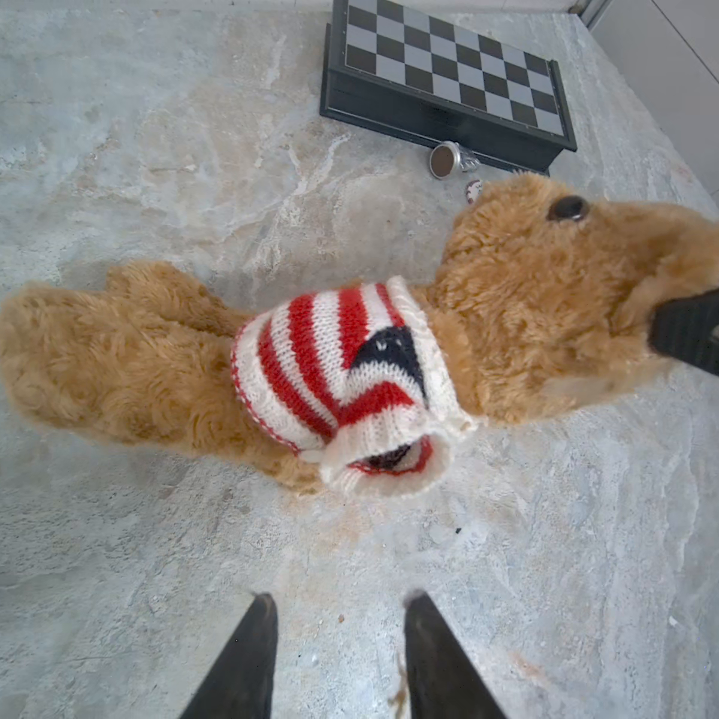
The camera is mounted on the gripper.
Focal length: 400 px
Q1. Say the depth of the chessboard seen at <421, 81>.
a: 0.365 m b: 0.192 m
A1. a: 0.365 m

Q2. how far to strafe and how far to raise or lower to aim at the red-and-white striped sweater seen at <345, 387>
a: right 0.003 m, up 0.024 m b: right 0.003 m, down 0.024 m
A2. a: right 0.003 m, up 0.024 m

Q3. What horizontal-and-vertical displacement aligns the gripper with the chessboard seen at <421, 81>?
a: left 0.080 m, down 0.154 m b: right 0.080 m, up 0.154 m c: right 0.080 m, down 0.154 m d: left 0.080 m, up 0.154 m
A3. b: right 0.080 m, up 0.154 m

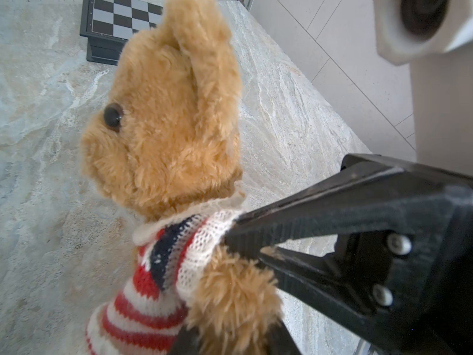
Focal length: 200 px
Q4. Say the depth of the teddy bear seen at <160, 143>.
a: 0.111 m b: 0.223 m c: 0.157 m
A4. a: 0.111 m

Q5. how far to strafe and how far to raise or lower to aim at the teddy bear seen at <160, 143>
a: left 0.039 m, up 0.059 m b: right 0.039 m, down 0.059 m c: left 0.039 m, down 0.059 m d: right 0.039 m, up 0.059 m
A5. a: left 0.039 m, up 0.059 m

